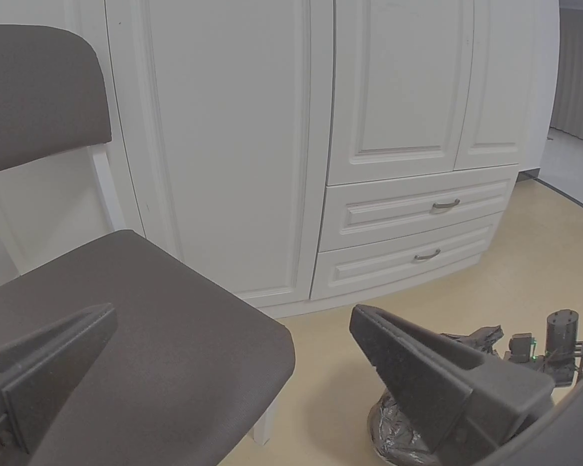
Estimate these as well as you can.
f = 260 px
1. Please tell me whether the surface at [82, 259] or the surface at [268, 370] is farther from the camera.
surface at [82, 259]
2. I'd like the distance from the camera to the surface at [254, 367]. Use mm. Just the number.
242
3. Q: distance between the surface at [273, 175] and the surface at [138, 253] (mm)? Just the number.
293
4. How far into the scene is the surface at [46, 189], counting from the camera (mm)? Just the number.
369
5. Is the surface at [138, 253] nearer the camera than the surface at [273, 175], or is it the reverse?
surface at [138, 253]
